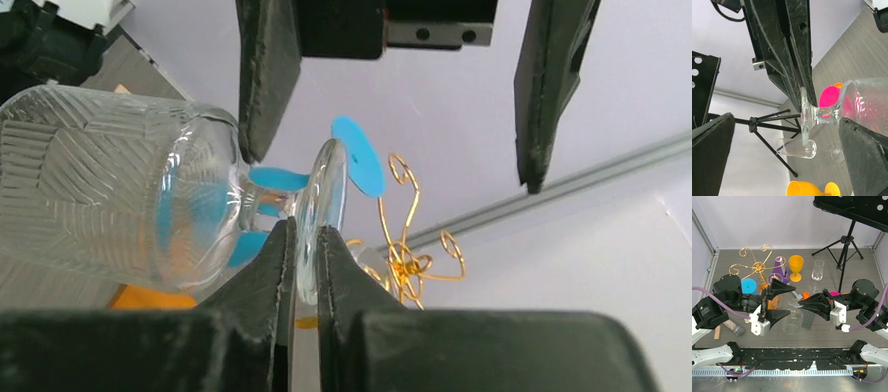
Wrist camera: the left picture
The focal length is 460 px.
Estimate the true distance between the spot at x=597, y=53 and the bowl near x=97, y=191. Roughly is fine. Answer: about 82cm
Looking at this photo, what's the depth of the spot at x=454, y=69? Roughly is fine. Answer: about 79cm
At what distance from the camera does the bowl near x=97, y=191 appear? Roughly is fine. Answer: about 13cm
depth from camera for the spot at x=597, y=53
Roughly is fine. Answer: about 76cm
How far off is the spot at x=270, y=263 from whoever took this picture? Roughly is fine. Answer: about 10cm
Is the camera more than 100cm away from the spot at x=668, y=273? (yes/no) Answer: no
